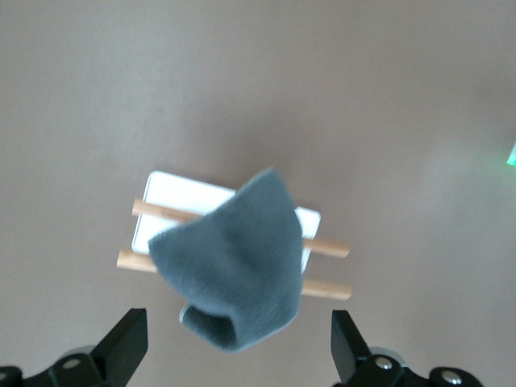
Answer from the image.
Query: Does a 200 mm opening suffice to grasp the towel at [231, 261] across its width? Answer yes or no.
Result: yes
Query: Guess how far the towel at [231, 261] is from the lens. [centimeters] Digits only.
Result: 23.6
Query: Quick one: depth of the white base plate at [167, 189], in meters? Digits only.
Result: 0.390
